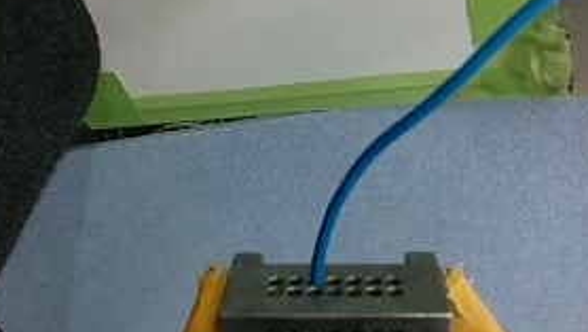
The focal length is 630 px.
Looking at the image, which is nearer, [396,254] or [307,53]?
[307,53]

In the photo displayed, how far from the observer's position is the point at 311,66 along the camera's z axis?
0.400 meters

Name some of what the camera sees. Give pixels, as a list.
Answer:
- dark grey holed connector block [337,299]
- blue cable [421,108]

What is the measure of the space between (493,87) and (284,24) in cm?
12.9

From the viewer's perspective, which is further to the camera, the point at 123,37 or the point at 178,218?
the point at 178,218

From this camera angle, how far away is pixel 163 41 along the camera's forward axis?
0.416 metres

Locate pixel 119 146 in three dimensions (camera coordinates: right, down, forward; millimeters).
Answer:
(-128, -14, 478)

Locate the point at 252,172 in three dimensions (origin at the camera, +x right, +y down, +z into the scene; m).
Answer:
(-0.030, 0.005, 0.468)

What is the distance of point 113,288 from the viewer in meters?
0.560

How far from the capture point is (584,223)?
1.464ft

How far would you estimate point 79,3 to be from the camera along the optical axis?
0.419 m

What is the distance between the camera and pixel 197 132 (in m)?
0.459

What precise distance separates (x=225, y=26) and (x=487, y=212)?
0.225 meters

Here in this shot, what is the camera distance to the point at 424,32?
358mm

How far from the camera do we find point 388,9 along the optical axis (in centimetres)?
35.2

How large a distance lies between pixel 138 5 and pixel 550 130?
10.71 inches

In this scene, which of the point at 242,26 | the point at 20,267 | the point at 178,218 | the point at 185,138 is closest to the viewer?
the point at 242,26

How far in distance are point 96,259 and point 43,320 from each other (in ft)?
0.370
